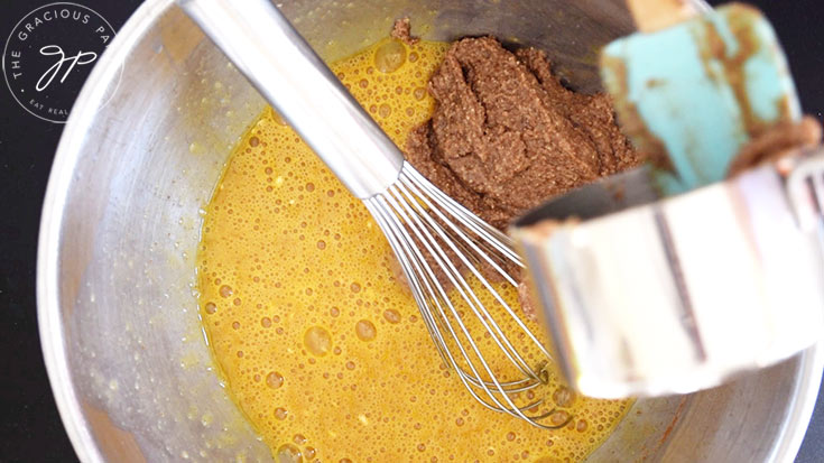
In this image, the depth of the whisk wire seen at (432, 250) is roughly 409 millimeters.
